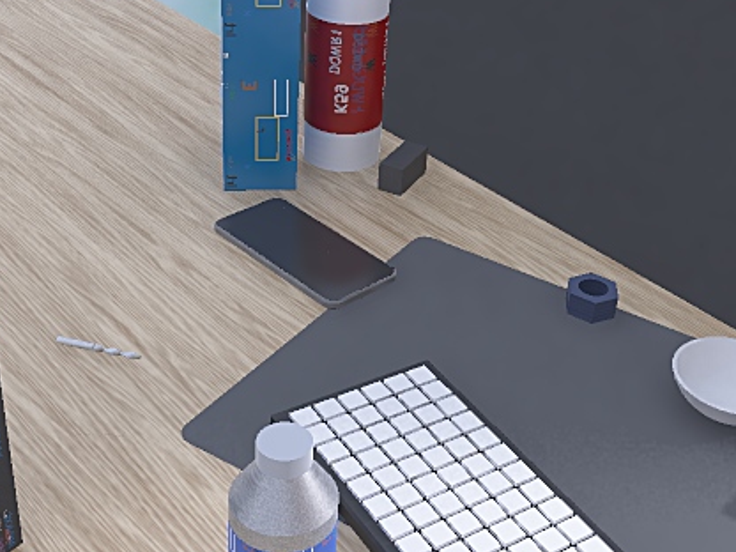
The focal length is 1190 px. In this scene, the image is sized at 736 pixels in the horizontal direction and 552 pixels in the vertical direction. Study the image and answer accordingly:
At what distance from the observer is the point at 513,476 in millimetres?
772

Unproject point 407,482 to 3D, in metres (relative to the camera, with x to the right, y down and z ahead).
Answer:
(0.026, 0.132, 0.767)

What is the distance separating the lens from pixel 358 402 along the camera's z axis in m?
0.83

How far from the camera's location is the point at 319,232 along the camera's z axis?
1024 mm

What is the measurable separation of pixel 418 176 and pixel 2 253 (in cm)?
38.4

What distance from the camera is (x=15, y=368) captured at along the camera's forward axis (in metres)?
0.86

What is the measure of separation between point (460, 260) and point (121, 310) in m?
0.29

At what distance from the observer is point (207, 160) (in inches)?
44.85

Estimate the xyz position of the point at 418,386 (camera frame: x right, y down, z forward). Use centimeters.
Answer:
(3.6, 7.9, 84.7)

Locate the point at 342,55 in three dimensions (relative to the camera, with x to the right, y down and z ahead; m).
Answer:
(-0.023, -0.199, 1.067)

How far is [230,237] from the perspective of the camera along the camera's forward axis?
1.01 metres

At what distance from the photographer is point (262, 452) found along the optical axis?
2.031 ft

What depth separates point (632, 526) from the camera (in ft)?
2.50

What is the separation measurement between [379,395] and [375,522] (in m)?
0.12

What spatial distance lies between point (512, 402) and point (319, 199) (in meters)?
0.32

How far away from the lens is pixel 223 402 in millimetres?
845
